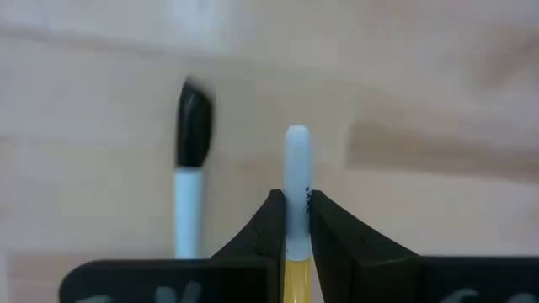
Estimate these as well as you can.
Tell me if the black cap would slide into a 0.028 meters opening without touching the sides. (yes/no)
Yes
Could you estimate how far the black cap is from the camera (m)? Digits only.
0.117
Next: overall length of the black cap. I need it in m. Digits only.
0.036
